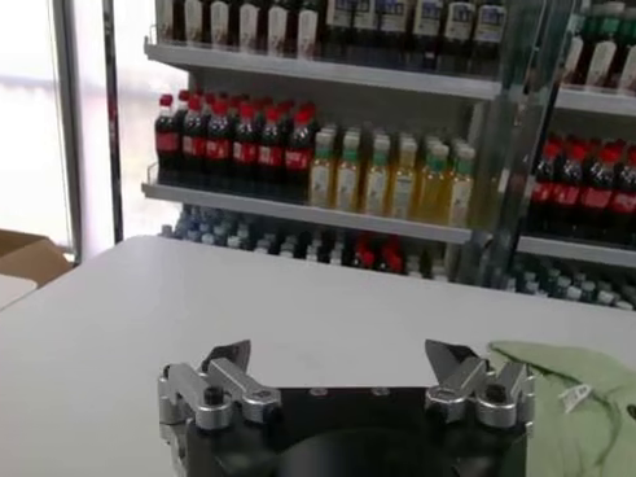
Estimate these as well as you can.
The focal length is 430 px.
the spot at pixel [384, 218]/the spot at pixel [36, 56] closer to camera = The spot at pixel [384, 218]
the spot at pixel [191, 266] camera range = 56.3 cm
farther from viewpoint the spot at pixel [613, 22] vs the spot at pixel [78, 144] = The spot at pixel [78, 144]
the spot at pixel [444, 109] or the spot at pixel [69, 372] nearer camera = The spot at pixel [69, 372]
